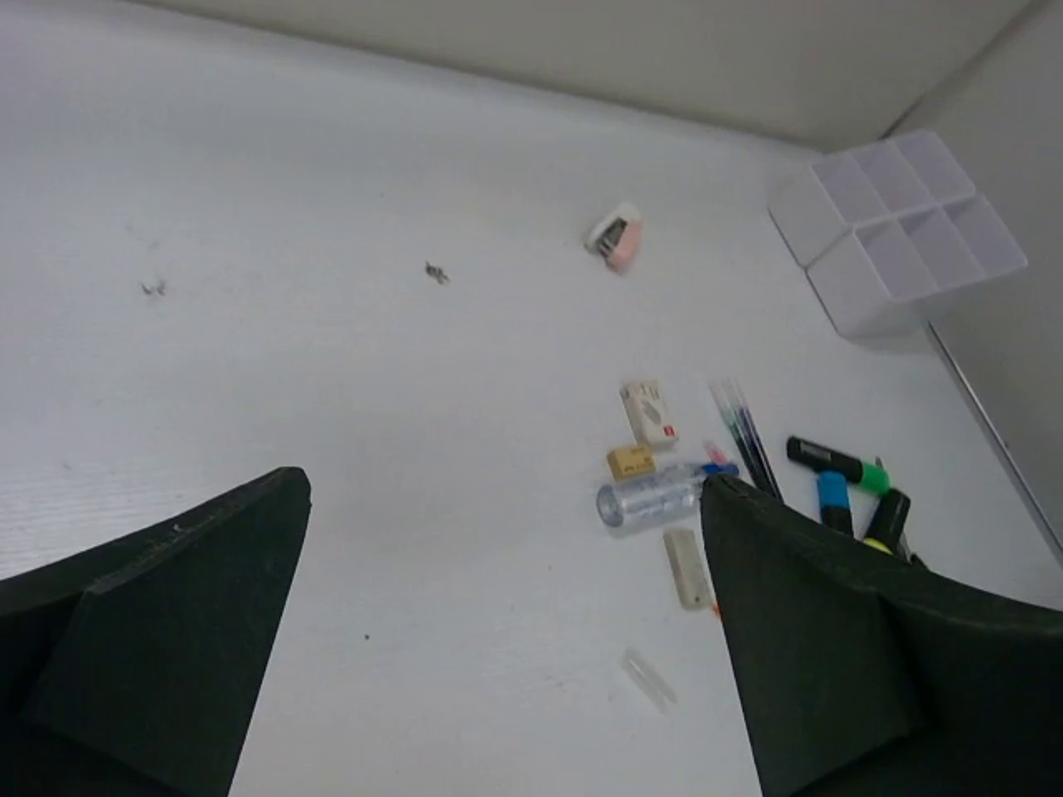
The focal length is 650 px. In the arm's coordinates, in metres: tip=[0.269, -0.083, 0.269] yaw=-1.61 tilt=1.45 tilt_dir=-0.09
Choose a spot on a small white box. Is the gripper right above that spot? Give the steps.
Small white box: pixel (648, 410)
Spot straight below the gripper: (325, 670)
Offset right in the image: about 0.215 m
Offset up in the image: about 0.208 m
Image right, in the arm's axes = (cos(yaw), sin(yaw)) = (cos(-1.61), sin(-1.61)) = (-0.039, -0.999)
Image up, in the arm's axes = (-sin(yaw), cos(yaw)) = (0.999, -0.039)
Move = offset right * image right + offset up * image up = 0.215 * (-0.039, -0.999) + 0.208 * (0.999, -0.039) = (0.199, -0.223) m
Goal = tip + move = (0.269, -0.083) + (0.199, -0.223) = (0.468, -0.306) m
Length of the move = sqrt(0.199^2 + (-0.223)^2) = 0.299 m
Lined up (within 0.02 m)? 0.299 >= 0.02, so no
